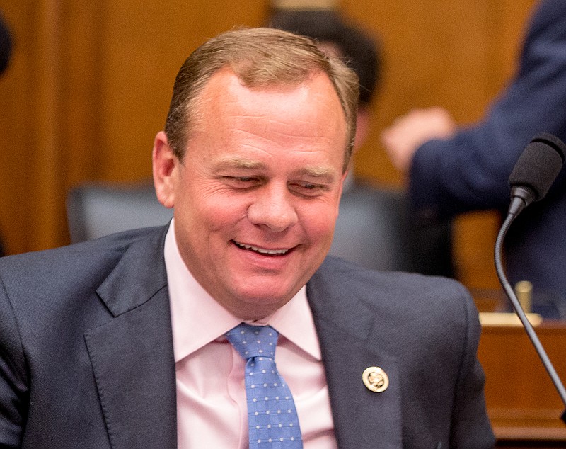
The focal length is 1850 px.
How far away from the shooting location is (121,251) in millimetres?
3584

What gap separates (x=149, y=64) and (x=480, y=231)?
1583mm

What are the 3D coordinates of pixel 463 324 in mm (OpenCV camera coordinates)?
(366, 203, 3746)

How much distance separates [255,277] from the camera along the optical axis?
3203 mm

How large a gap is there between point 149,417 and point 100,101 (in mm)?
4678

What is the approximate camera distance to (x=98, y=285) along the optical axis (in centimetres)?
338

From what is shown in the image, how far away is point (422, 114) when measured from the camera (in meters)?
6.10

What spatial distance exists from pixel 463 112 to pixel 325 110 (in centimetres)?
465

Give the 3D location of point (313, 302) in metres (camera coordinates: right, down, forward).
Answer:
(0.06, 0.15, 3.66)

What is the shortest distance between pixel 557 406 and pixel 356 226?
3.62ft

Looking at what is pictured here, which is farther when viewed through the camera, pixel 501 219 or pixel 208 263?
pixel 501 219

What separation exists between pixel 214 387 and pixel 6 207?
438 cm

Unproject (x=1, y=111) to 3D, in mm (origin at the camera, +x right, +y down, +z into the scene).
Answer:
(-1129, -452, 7402)

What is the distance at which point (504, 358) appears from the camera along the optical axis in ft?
14.2

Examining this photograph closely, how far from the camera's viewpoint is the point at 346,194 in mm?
5762

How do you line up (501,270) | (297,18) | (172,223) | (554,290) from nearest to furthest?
(501,270)
(172,223)
(554,290)
(297,18)

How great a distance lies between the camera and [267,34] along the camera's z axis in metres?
3.34

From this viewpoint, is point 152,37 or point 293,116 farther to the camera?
point 152,37

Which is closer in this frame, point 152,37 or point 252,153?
point 252,153

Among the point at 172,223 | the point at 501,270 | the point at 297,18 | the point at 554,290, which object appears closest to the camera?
the point at 501,270

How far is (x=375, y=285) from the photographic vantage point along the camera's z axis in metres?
3.83

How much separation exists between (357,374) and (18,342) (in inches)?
28.3

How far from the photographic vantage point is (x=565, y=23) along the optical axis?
493 cm
